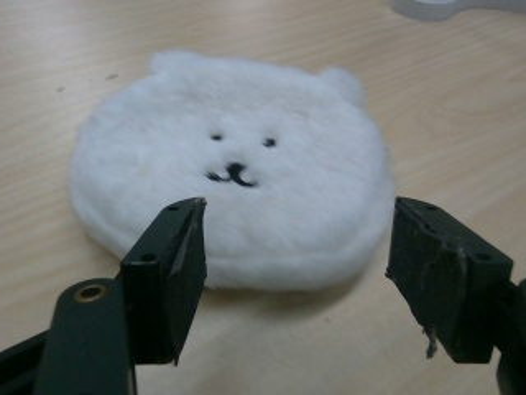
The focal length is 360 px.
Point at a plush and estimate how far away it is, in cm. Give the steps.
Pixel: (249, 134)
Endpoints: (72, 155), (391, 190)
Apparent span = sqrt((391 - 72)**2 + (190 - 155)**2) = 321 px
Real span ~ 14.2 cm
Distance from the camera = focal length * real span / apparent span = 360 * 14.2 / 321 = 15.9 cm
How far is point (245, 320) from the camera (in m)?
0.137
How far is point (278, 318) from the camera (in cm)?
13.8
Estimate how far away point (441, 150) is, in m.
0.207
